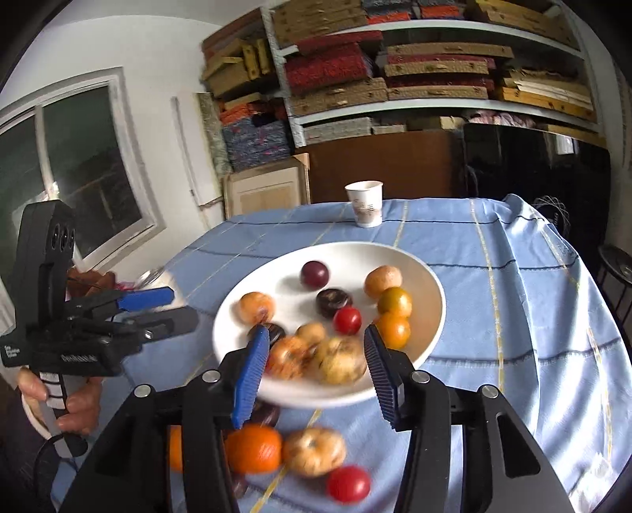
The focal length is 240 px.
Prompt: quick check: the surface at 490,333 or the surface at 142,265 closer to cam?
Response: the surface at 490,333

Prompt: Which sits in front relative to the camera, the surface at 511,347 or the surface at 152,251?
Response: the surface at 511,347

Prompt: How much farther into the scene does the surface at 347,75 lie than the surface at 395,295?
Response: 67.5 cm

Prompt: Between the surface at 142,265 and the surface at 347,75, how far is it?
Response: 149.2 cm

